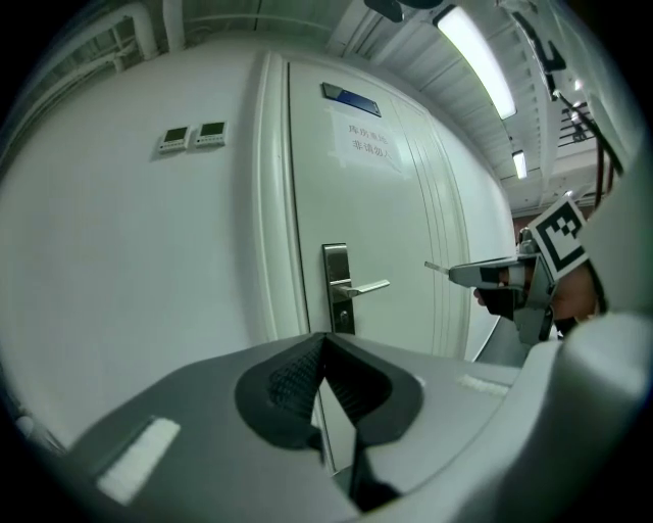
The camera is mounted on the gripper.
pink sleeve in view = no
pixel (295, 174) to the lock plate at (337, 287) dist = 317 millimetres
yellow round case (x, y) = yellow round case not found
